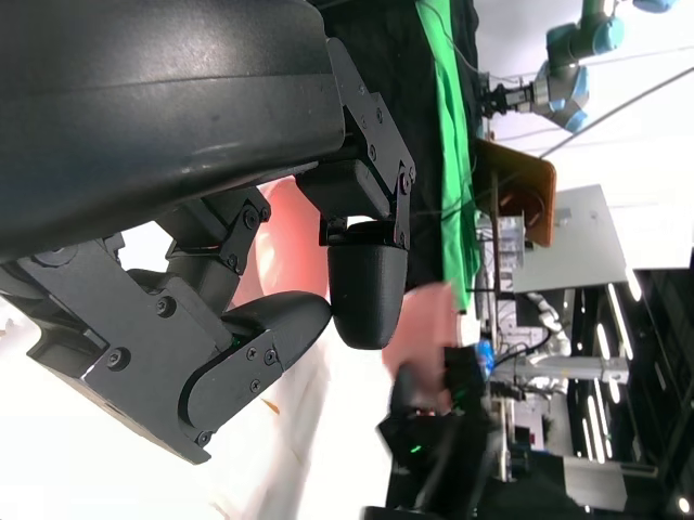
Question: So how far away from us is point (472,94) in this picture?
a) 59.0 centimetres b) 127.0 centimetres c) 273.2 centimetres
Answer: b

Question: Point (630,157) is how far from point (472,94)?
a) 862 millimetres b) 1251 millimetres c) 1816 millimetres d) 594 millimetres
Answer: b

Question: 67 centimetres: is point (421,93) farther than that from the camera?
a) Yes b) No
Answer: a

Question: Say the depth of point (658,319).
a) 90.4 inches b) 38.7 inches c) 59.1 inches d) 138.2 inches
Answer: d

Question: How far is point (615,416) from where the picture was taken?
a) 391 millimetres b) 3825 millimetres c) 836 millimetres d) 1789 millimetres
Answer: b

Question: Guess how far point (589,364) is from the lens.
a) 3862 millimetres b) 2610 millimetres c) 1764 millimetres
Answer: b

